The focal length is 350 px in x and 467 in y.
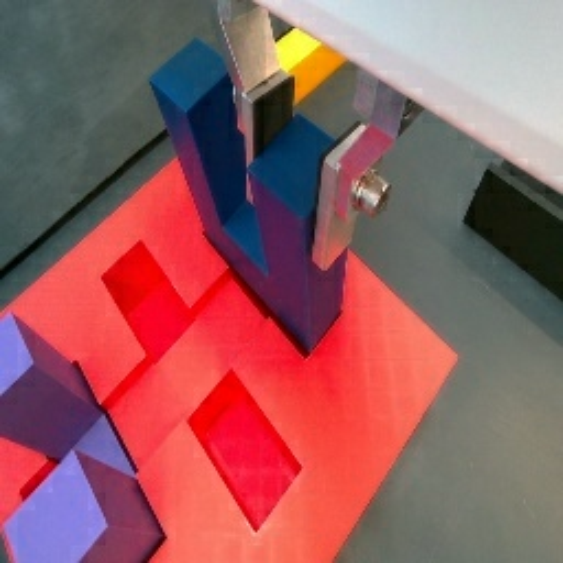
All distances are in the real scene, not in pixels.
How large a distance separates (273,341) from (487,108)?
165 mm

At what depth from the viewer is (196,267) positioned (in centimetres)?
23.8

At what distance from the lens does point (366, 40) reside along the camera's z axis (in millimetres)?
69

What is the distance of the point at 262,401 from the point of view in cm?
19.8

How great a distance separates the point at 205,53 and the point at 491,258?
0.827 feet

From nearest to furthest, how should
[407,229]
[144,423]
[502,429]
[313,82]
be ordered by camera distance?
[144,423] → [502,429] → [407,229] → [313,82]

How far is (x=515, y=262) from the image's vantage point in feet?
0.915

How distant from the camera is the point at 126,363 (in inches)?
8.40

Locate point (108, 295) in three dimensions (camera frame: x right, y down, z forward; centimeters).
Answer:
(-11.3, 0.6, 23.4)

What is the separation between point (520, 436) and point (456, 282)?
93 mm

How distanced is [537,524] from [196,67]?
277 mm

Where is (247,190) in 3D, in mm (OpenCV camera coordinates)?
(-17, -44, 213)

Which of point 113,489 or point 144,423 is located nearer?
point 113,489

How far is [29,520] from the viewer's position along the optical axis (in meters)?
0.131

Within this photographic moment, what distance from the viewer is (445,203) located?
30.9cm

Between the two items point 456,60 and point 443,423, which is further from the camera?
point 443,423

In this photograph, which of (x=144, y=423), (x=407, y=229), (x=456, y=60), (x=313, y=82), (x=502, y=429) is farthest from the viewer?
(x=313, y=82)

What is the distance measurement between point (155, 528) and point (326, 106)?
33.1 cm

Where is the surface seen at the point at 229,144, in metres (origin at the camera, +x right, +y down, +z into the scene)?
(-0.024, -0.057, 0.185)

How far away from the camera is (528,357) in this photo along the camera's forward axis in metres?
0.249

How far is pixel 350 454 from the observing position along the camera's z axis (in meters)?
0.183

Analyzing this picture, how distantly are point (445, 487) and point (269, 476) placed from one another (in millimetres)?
114

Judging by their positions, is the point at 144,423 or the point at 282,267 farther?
the point at 144,423
